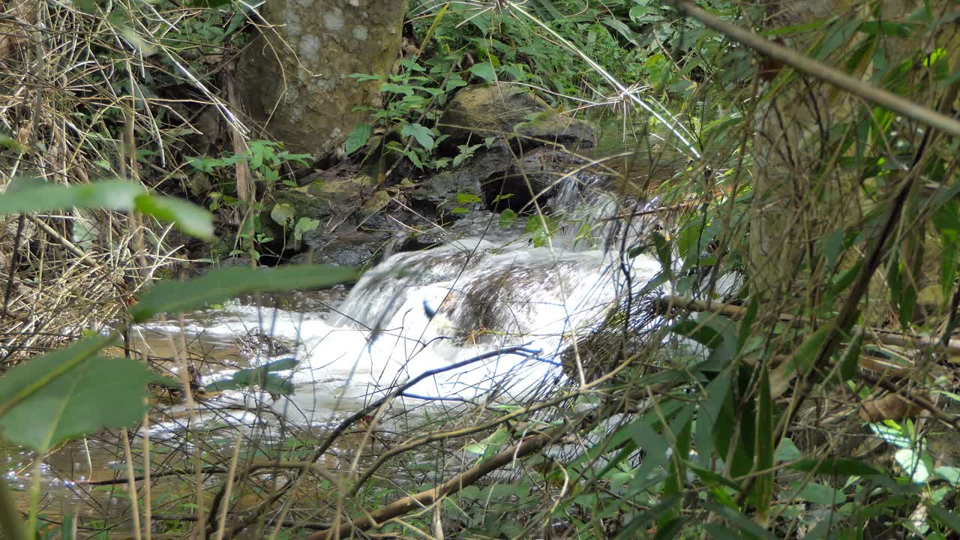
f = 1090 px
Is the wet rock near 511,119 less than 1m from the camera? Write 1 for yes and 0 for no.
0
Can you tell how far the green leaf near 234,287 is from the camera? Report lengths in m. Answer in a sentence.
The photo places the green leaf near 234,287 at a depth of 0.66m.
depth of point 88,310
Report lengths in m. Answer in a sentence.
Along the camera's viewing axis, point 88,310 is 1.54m out.
So how far is the wet rock near 511,119 from the green leaf near 234,287? Report lengths in m. Answer in a sentence.
The estimated distance from the green leaf near 234,287 to the wet rock near 511,119 is 2.49m.
